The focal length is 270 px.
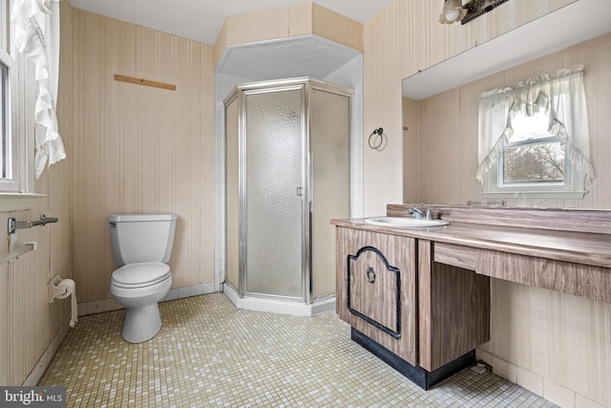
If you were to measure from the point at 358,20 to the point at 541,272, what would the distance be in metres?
2.28

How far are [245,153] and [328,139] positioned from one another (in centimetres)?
72

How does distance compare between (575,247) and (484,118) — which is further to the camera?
(484,118)

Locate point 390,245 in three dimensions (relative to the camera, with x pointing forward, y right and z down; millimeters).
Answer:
(1344, 425, 204)

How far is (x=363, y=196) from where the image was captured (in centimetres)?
232

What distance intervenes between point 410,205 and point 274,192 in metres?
1.07

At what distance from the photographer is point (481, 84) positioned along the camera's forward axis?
4.87 ft

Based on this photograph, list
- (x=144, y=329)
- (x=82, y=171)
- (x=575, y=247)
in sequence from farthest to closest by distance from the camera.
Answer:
(x=82, y=171)
(x=144, y=329)
(x=575, y=247)

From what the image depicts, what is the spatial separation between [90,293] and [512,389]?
287cm

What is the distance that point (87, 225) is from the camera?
2.15 metres

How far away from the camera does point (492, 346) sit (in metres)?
1.46

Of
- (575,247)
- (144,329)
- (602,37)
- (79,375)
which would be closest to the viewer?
(575,247)

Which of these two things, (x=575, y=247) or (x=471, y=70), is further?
(x=471, y=70)

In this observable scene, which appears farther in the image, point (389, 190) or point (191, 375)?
point (389, 190)

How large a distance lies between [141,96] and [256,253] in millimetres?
1685

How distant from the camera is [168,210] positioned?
95.8 inches

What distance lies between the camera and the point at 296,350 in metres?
1.65

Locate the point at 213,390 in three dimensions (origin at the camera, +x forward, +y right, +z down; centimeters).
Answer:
(131, -45, 90)

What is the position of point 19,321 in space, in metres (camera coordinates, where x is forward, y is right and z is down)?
(1.19, -1.26, 0.52)

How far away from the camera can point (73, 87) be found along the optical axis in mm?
2084

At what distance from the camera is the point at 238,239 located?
2352 millimetres

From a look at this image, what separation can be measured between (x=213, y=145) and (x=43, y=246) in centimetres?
152

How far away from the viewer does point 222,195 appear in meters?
2.68
